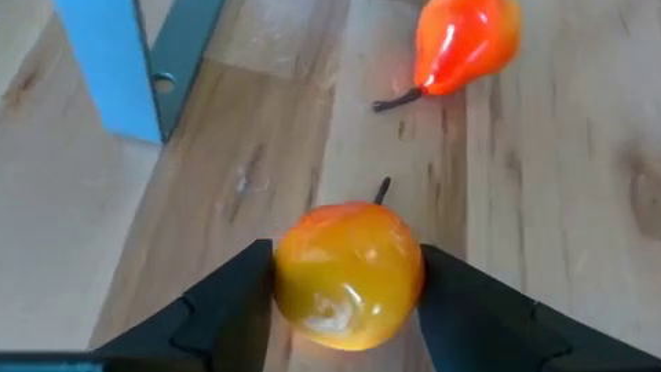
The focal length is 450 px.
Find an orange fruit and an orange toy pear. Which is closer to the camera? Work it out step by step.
Orange fruit: pixel (347, 252), depth: about 8.7 cm
Orange toy pear: pixel (470, 18), depth: about 12.7 cm
Comparison: 8.7 < 12.7
Closer to the camera: orange fruit
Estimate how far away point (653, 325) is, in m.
0.126
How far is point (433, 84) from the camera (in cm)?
13.6
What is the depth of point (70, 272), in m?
0.103
